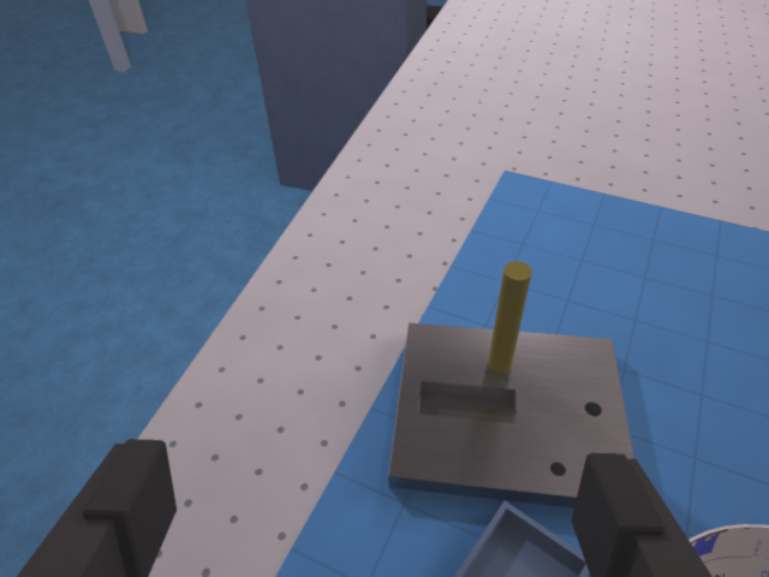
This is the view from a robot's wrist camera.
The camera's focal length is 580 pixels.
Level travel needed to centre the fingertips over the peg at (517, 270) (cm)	14.7
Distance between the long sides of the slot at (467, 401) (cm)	2.0
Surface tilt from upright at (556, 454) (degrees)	90
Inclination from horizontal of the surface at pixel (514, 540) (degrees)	0
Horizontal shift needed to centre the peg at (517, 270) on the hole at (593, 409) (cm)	5.1
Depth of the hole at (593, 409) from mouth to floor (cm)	0.7
